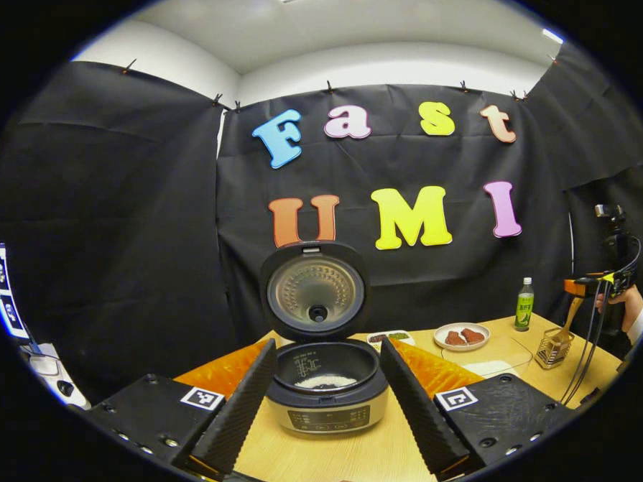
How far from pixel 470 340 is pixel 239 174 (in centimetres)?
119.4

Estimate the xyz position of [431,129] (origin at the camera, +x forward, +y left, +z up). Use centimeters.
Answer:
(88.0, -51.3, 60.6)

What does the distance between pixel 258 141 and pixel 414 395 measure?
3.915ft

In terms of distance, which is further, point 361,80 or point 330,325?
point 361,80

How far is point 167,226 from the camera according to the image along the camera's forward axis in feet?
2.527

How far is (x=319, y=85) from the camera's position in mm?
1047

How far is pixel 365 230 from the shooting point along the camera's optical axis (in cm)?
89.9

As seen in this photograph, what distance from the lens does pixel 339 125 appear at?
0.962 metres

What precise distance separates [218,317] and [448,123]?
1.517m

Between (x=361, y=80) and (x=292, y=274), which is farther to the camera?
(x=361, y=80)

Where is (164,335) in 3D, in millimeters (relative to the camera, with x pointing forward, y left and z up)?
(666, 622, -414)

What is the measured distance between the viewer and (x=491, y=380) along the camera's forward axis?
0.061 metres

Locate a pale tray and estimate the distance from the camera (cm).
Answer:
(489, 366), 36.0 cm

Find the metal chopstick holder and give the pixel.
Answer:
(554, 348)

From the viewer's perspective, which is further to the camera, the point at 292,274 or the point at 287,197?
the point at 287,197

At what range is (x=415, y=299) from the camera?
0.851m

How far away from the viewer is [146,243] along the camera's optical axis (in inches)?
26.91

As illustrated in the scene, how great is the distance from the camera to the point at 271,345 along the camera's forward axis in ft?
0.447

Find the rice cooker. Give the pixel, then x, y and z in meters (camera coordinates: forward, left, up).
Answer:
(327, 413), at (0.232, -0.003, -0.271)

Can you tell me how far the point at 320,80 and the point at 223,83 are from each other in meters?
0.885
